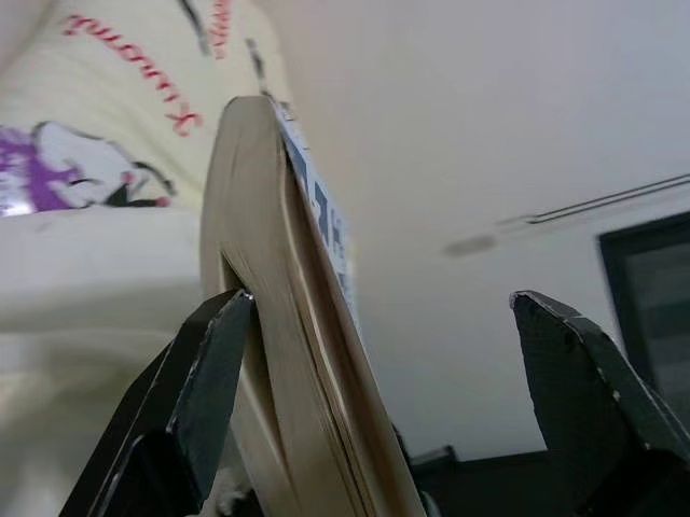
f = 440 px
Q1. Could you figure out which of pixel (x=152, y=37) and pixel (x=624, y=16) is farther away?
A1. pixel (x=624, y=16)

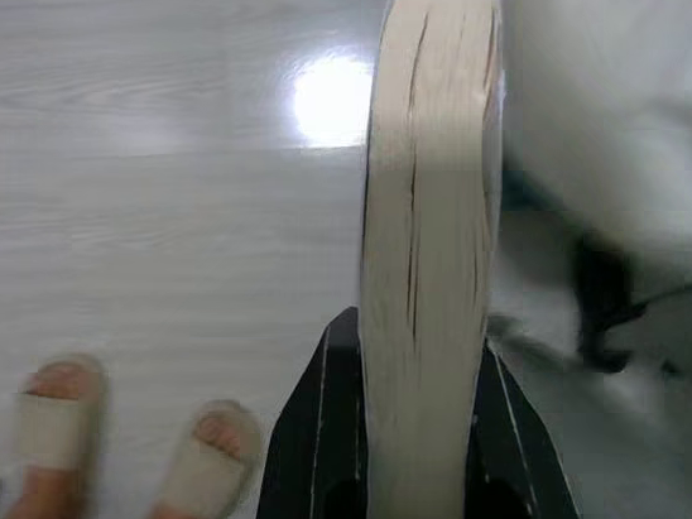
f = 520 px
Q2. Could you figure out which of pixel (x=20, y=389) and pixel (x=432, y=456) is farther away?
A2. pixel (x=20, y=389)

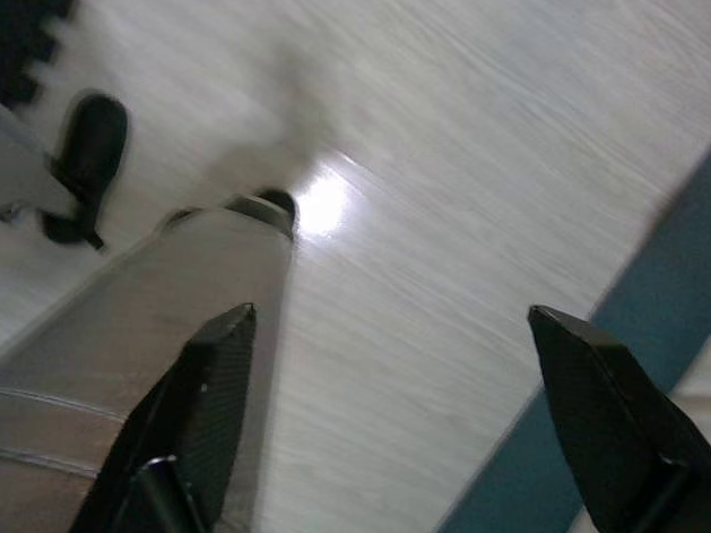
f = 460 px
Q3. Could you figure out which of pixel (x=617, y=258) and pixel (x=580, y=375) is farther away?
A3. pixel (x=617, y=258)

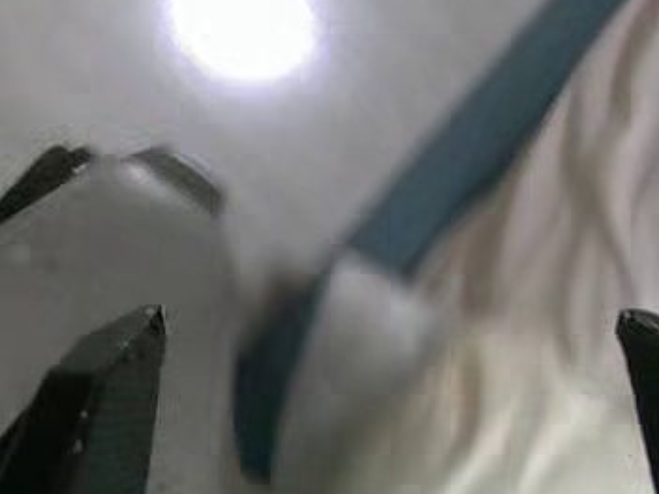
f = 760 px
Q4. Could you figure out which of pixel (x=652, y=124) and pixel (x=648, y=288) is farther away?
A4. pixel (x=652, y=124)

